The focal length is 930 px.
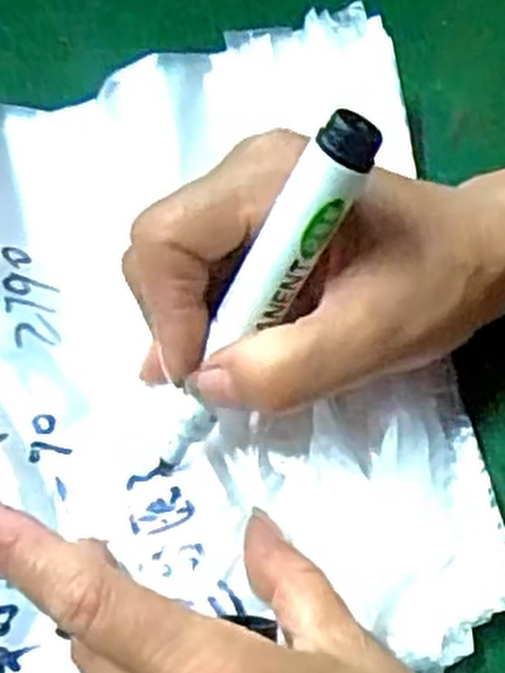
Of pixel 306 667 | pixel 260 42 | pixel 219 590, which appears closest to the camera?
pixel 306 667

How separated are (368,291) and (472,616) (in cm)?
9.3

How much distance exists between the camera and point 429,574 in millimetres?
249

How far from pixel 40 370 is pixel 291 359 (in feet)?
0.322

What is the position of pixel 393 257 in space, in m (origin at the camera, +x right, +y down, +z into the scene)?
(0.037, -0.021, 0.245)

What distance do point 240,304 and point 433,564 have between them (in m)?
0.089

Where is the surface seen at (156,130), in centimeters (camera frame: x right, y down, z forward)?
(-3.3, -7.0, 33.4)

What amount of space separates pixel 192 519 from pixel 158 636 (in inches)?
2.95

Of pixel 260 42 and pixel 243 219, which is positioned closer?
pixel 243 219

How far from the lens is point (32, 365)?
11.83 inches

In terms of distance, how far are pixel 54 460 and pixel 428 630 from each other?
0.411ft

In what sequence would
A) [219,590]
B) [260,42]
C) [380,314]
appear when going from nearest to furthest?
1. [380,314]
2. [219,590]
3. [260,42]

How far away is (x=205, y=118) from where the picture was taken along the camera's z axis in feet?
1.092

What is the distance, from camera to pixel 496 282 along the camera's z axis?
0.857 ft

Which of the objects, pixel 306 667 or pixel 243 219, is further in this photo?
pixel 243 219

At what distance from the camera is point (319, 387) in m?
0.240

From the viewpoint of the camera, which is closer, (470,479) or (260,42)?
(470,479)

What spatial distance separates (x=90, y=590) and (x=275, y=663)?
45mm

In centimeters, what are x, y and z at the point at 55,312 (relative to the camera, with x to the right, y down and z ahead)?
(-6.4, -0.7, 31.3)

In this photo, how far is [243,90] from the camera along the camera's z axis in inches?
13.04

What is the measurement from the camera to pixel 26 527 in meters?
0.227

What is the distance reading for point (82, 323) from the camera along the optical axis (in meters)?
0.312

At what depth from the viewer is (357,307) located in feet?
0.787
